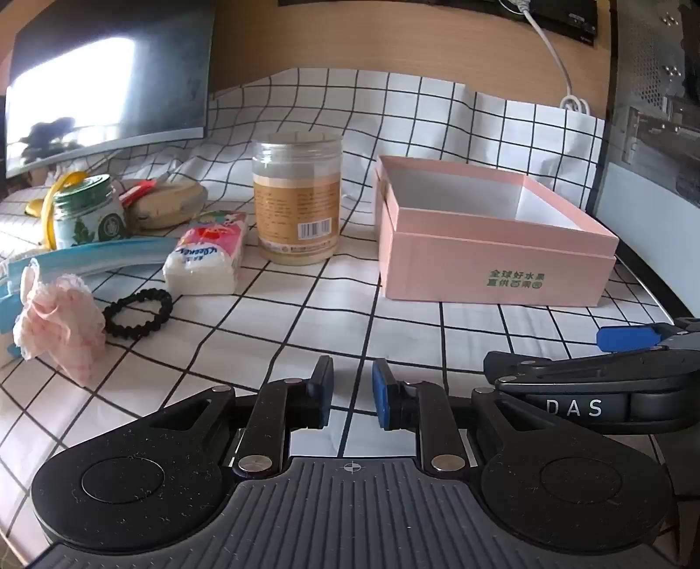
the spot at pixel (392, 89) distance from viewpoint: 39 centimeters
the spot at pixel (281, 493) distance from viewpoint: 5 centimeters
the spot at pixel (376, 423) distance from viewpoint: 15 centimeters
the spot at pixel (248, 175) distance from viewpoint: 42 centimeters
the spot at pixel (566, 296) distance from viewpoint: 22 centimeters
